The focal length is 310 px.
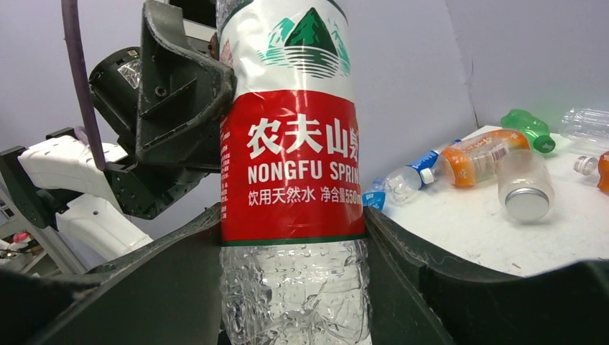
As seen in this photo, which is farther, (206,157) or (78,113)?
(78,113)

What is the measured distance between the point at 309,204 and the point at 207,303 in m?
0.050

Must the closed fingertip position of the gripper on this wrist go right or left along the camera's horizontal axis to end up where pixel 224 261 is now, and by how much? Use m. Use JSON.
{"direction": "left", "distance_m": 0.025}

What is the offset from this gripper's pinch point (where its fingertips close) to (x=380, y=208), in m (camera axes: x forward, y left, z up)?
(0.480, -0.160, -0.054)

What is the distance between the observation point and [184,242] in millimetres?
93

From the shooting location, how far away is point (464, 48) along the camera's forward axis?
0.781 m

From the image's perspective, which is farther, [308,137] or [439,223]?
[439,223]

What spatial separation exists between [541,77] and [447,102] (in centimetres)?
22.2

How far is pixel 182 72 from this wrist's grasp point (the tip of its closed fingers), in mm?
93

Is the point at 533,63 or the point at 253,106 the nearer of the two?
the point at 253,106

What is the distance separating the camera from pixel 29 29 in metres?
0.557

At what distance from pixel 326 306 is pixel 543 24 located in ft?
2.405

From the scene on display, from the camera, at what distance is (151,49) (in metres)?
0.176

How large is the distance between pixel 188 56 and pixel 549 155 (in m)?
0.702

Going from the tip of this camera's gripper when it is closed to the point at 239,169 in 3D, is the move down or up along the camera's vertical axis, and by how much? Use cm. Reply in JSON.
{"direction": "up", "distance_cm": 1.9}

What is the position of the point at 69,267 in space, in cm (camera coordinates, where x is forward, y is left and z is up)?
(62.1, 47.0, -19.1)

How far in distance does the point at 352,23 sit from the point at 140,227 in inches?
26.33

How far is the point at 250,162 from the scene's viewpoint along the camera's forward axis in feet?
0.349

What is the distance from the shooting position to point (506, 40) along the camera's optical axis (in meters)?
0.666

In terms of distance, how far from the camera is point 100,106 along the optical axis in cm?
26.9

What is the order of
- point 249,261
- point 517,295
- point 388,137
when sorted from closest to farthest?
point 517,295 → point 249,261 → point 388,137

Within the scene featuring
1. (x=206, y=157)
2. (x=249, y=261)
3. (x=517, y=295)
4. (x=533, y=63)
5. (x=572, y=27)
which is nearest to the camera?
(x=517, y=295)

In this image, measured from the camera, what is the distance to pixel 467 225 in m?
0.528

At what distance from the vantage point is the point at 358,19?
0.714 m

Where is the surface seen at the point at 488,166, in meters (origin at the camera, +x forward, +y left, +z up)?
(0.583, -0.351, 0.011)

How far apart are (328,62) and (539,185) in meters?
0.492

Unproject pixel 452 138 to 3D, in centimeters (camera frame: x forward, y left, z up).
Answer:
(86.4, -41.7, 9.4)
